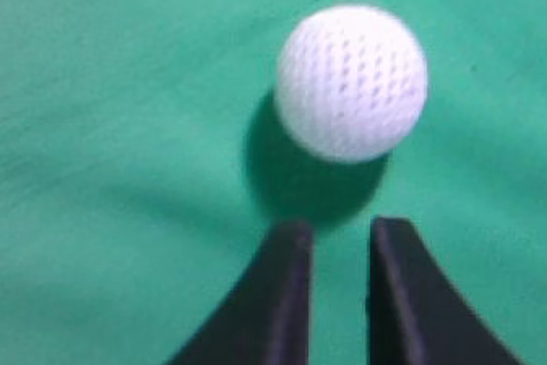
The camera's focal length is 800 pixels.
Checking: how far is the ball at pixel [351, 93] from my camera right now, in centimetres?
Estimated at 20 cm.
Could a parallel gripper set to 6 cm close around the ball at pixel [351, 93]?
yep
